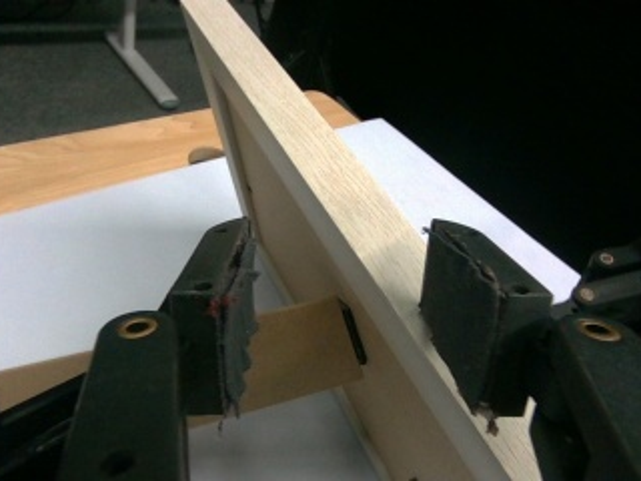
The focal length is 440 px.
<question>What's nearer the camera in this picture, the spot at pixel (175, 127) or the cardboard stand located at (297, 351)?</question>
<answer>the cardboard stand located at (297, 351)</answer>
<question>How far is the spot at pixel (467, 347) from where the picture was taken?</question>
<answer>7.9 centimeters</answer>
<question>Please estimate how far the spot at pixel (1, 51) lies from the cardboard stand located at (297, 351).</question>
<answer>178.1 centimeters</answer>
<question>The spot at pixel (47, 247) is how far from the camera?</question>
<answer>29.4 centimeters</answer>
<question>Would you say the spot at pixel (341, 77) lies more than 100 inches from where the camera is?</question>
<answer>no</answer>
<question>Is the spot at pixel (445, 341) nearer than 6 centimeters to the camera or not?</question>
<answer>no</answer>
